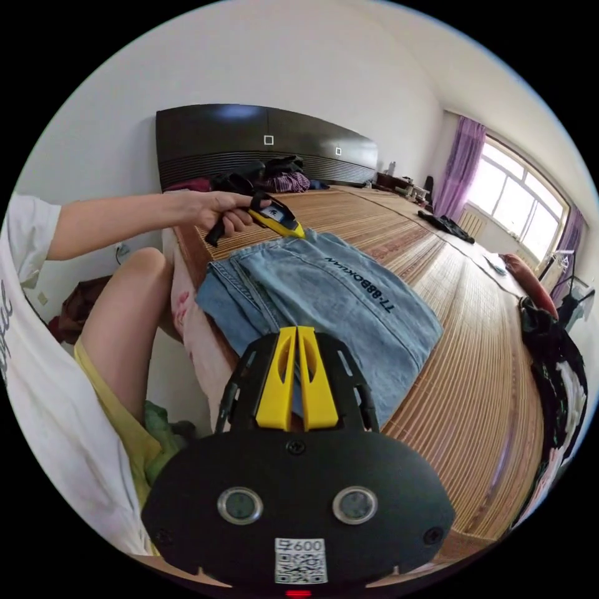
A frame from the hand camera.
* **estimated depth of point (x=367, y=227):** 55.9 cm.
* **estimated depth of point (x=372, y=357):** 19.5 cm.
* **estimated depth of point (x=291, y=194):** 73.5 cm.
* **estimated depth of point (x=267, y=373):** 8.0 cm.
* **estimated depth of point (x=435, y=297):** 34.6 cm.
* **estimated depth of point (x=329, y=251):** 32.1 cm.
